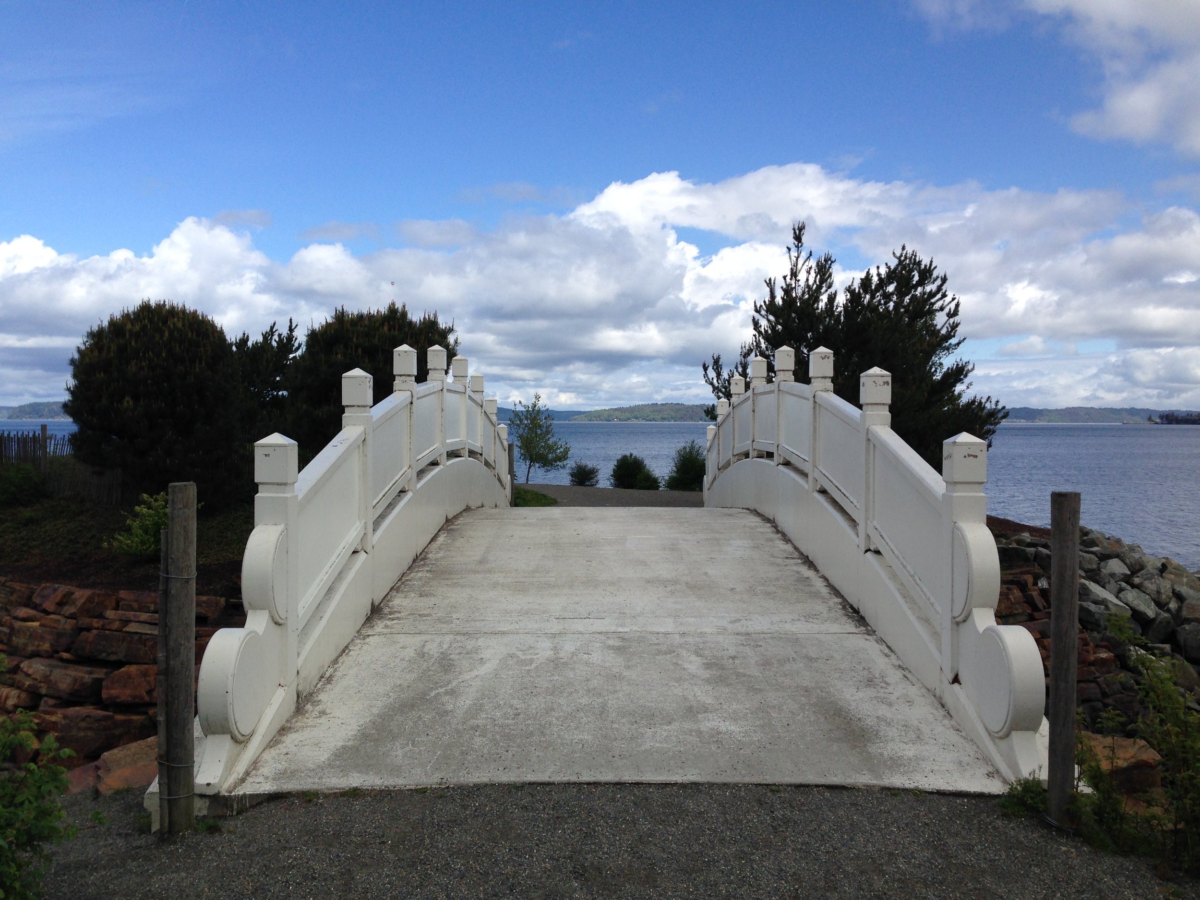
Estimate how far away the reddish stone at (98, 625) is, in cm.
710.5
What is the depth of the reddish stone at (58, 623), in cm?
735.9
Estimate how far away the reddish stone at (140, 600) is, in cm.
727.3
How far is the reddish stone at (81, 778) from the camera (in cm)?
496.9
